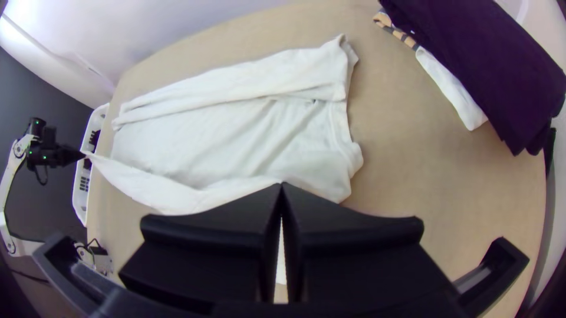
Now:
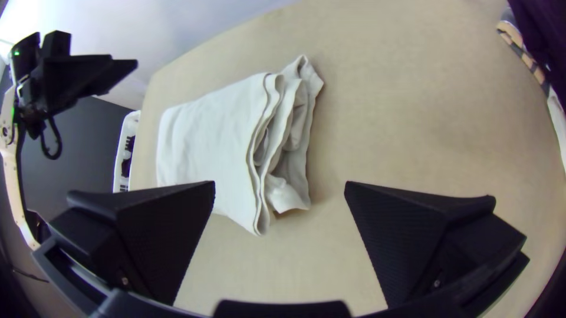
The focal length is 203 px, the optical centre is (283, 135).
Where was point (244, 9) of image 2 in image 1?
[205, 22]
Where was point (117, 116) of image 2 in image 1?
[82, 116]
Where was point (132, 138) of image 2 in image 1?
[97, 132]
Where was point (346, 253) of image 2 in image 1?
[249, 166]
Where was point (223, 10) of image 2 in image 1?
[189, 22]
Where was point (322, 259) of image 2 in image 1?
[233, 174]
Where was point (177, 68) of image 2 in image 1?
[147, 65]
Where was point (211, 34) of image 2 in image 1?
[177, 41]
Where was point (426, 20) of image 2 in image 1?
[317, 22]
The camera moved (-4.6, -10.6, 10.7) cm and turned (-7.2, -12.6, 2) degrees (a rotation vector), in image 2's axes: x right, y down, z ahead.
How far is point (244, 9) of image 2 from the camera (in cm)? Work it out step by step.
Match in image 1: (205, 22)
Lens distortion: too large to triangulate
Depth ≈ 40.4 cm
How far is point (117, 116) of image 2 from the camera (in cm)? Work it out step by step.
Match in image 1: (82, 116)
Lens distortion: too large to triangulate
Depth ≈ 120.4 cm
